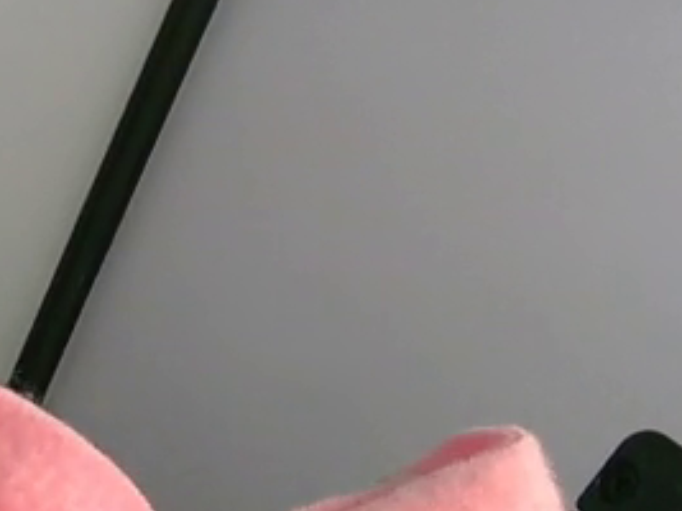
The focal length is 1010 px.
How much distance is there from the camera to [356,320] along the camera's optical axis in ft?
2.851

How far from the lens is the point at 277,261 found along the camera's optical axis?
905mm

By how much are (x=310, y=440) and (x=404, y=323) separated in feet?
0.437

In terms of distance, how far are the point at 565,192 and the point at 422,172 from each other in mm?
119

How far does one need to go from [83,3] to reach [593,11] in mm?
407

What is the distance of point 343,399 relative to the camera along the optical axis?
864 mm

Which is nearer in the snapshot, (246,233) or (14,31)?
(14,31)

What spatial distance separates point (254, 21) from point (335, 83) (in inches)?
4.10

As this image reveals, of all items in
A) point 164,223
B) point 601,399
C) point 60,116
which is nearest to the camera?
point 601,399

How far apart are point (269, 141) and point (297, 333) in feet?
0.573

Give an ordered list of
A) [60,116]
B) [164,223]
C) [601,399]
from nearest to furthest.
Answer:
[601,399] < [60,116] < [164,223]

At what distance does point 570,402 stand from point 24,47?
0.517m

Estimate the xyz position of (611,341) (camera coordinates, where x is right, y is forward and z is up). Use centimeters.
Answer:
(20.5, 78.3, -6.7)

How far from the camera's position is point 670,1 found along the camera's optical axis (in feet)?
2.603

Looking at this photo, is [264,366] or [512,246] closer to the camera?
[512,246]

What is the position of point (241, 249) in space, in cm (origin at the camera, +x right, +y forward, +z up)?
(-9.2, 92.1, 0.5)

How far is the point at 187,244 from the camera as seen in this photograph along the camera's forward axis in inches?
37.23

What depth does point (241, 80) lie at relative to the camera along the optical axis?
93.8 centimetres

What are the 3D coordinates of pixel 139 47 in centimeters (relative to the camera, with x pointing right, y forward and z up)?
(-18.5, 92.9, 18.7)

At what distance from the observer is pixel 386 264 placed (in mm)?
863

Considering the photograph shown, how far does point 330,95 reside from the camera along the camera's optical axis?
35.45 inches

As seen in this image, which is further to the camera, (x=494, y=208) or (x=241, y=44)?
(x=241, y=44)

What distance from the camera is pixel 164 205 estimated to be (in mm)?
959
